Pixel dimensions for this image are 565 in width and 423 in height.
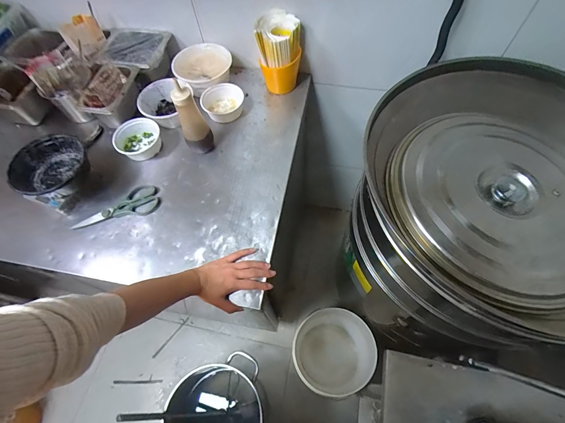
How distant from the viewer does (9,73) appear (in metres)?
0.916

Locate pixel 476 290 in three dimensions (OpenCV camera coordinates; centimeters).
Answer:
(35.1, 14.4, 54.4)

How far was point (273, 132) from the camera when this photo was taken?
0.826m

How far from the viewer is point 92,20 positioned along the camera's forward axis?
0.984 m

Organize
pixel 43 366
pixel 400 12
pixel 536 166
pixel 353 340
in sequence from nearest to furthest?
pixel 43 366 < pixel 536 166 < pixel 400 12 < pixel 353 340

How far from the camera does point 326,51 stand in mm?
1017

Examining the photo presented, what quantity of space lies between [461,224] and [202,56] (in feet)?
2.809

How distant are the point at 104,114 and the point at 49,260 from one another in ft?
1.314

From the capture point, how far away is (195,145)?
78.0 cm

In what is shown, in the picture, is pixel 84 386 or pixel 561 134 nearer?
pixel 561 134

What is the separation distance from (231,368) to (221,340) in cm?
31.9

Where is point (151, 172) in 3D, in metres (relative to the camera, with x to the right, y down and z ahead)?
(-0.345, -0.102, 0.792)

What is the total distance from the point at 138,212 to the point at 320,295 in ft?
2.860

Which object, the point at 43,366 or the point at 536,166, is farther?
the point at 536,166

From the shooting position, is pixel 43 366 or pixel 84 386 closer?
pixel 43 366

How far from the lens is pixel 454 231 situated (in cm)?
58.1

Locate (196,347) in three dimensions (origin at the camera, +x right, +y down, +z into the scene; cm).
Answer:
(-38.1, 60.4, 133.9)

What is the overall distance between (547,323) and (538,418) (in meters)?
0.150

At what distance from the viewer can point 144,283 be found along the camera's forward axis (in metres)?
0.482

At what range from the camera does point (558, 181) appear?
24.19 inches

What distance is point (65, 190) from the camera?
0.715m

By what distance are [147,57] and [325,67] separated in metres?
0.580

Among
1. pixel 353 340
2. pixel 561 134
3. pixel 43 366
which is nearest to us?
pixel 43 366
